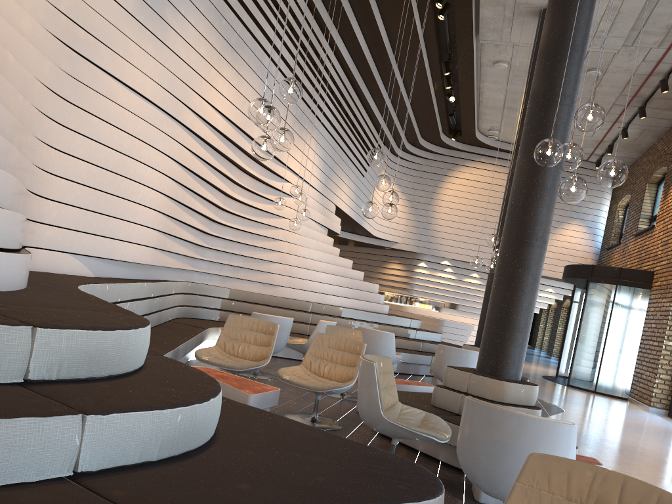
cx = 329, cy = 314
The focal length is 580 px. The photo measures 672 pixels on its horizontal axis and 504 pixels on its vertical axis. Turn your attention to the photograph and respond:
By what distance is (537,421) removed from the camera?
2.72m

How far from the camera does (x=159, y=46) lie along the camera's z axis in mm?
5108

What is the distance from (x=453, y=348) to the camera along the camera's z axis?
6.99 metres

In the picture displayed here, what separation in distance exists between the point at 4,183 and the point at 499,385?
11.8 ft

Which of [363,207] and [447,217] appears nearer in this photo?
[363,207]

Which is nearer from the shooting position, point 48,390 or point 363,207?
point 48,390

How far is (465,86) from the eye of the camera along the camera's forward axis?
40.5ft

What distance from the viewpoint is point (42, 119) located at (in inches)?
153

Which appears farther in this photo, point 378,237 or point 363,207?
point 378,237

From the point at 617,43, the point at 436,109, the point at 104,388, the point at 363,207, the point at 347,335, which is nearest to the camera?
the point at 104,388

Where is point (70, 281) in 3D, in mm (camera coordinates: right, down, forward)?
(-1706, -220, 3814)

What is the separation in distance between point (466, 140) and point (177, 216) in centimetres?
1182

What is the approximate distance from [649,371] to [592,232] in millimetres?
6670

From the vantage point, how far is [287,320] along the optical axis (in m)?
6.75

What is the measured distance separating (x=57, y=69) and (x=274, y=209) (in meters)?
5.05

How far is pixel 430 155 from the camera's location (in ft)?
54.7

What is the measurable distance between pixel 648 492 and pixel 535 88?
392 cm

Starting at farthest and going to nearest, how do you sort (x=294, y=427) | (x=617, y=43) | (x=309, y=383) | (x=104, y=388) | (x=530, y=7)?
1. (x=617, y=43)
2. (x=530, y=7)
3. (x=309, y=383)
4. (x=294, y=427)
5. (x=104, y=388)

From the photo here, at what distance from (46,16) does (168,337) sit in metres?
3.12

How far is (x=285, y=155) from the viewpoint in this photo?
8.52 meters

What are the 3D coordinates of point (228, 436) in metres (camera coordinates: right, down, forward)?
(-0.38, 0.46, 2.17)

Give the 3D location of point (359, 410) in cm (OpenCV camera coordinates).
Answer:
(21, 65, 393)

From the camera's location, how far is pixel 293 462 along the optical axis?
6.60ft
